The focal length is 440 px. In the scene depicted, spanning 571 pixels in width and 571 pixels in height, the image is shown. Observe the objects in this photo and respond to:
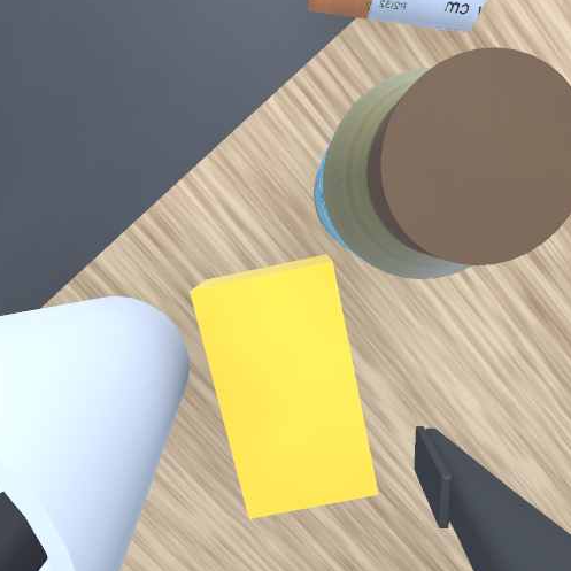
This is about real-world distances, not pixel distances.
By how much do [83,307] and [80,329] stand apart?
0.023 metres

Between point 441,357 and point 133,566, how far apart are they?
0.502ft

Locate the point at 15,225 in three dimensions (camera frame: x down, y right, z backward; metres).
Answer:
(-0.021, -0.097, -0.161)

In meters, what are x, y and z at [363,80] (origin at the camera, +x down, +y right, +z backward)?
(-0.069, 0.026, -0.149)

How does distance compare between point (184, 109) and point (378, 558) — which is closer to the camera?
point (184, 109)

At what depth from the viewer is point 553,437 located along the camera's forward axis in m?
0.168

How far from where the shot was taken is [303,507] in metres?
0.148

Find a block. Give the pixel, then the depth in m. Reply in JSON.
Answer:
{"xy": [286, 385], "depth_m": 0.141}

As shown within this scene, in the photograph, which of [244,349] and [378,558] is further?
[378,558]

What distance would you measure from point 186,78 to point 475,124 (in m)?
0.118

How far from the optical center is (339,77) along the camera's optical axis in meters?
0.150

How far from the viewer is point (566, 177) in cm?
6.3

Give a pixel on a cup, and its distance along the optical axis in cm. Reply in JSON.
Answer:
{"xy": [76, 436], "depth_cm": 7.4}

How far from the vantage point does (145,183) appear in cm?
15.7

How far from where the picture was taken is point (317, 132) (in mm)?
153

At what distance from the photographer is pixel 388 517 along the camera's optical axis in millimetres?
175

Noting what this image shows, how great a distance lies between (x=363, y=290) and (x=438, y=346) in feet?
0.118

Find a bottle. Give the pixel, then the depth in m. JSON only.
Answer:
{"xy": [455, 164], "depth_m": 0.063}

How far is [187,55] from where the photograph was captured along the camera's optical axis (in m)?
0.150
